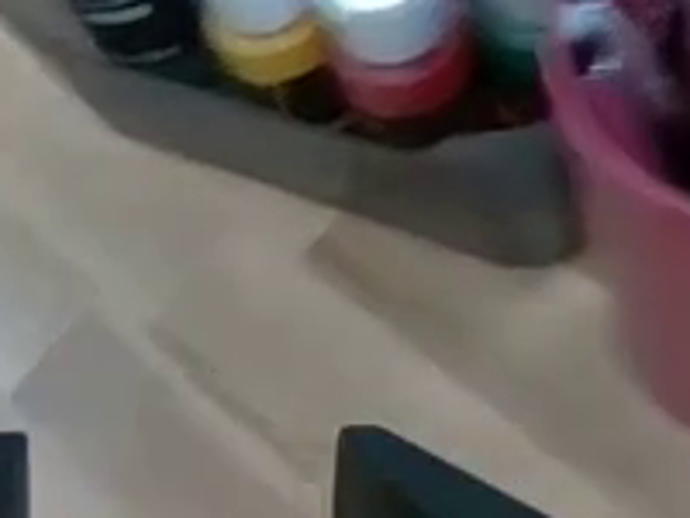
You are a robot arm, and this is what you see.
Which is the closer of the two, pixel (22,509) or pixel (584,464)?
Pixel (22,509)
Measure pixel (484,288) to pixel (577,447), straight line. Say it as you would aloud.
Fifty-one millimetres
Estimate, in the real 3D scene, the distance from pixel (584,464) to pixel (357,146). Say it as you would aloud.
Ninety-eight millimetres
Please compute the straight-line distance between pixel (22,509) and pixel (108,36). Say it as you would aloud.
Two hundred seventy-four millimetres
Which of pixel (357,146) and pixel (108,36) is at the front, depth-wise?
Pixel (357,146)
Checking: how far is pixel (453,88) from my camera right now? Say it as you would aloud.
Two hundred seventy-three millimetres
